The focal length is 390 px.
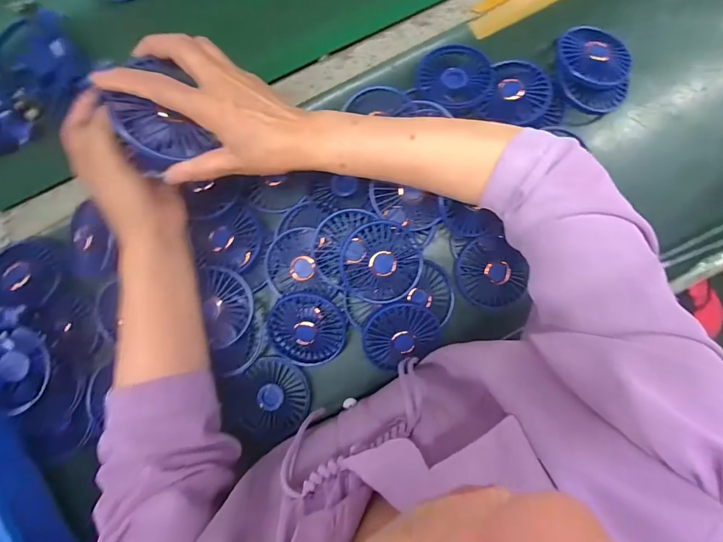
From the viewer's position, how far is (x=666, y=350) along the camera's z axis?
0.614 feet

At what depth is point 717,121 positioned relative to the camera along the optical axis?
417 millimetres

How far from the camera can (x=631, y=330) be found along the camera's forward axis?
0.203 meters

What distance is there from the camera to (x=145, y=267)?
35.3 cm

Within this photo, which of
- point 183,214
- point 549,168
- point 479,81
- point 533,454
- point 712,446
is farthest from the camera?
point 479,81

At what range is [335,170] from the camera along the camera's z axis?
33.3 centimetres

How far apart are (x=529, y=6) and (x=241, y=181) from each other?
0.399 m

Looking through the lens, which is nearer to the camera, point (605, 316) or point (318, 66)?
point (605, 316)

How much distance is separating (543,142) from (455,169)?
73 mm

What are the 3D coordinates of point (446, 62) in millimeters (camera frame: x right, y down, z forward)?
(100, -244, 435)

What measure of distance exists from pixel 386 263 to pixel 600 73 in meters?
0.322

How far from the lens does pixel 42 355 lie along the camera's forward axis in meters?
0.427

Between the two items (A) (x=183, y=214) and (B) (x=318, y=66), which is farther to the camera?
(B) (x=318, y=66)

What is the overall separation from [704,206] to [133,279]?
0.594 meters

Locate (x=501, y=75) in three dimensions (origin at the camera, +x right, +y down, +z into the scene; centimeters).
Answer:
(16.1, -22.5, 42.6)

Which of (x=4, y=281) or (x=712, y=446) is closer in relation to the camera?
(x=712, y=446)

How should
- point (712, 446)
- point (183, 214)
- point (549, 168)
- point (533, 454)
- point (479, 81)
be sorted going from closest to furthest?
point (712, 446)
point (533, 454)
point (549, 168)
point (183, 214)
point (479, 81)

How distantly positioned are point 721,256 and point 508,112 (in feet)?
0.983

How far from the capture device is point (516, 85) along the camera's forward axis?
0.420 metres

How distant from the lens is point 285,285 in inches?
17.97

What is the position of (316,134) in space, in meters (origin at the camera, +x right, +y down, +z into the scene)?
(-0.036, -0.113, 0.319)

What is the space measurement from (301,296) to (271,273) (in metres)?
0.046

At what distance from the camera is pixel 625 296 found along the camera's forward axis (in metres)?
0.212
